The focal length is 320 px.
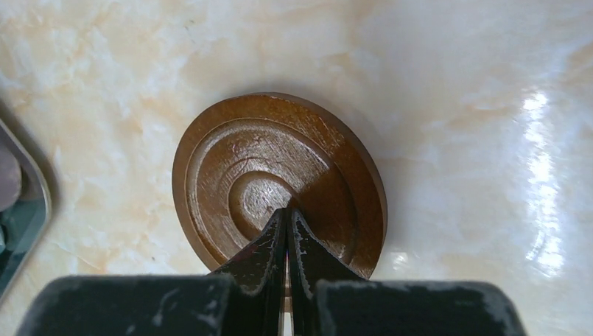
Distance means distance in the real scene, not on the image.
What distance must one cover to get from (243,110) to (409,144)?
70 millimetres

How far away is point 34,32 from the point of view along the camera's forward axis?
0.191 metres

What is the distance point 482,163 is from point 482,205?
1.6 cm

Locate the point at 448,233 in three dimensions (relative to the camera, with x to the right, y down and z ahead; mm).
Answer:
(62, 27, 129)

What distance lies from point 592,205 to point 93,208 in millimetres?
269

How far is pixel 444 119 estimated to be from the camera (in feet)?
0.386

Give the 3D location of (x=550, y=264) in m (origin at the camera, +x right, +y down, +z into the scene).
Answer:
(0.095, 0.036, 0.118)

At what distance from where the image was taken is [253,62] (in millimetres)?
141

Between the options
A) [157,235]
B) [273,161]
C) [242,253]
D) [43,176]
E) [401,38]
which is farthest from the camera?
[43,176]

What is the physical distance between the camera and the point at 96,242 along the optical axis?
0.231 metres

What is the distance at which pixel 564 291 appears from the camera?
0.118m

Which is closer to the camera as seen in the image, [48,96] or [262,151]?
[262,151]

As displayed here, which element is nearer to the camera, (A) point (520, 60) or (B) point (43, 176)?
(A) point (520, 60)

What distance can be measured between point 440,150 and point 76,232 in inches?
10.08

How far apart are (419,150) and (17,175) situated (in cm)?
27.9

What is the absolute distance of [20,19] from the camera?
0.632 feet

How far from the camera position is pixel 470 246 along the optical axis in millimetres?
127

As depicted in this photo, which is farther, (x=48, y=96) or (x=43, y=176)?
(x=43, y=176)

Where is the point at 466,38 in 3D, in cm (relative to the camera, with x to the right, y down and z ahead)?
(5.8, -4.4, 10.7)

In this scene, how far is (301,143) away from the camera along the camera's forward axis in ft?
0.431

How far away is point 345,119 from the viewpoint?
0.433 ft

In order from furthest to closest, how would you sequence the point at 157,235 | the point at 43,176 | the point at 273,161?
1. the point at 43,176
2. the point at 157,235
3. the point at 273,161

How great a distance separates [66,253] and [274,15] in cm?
25.2
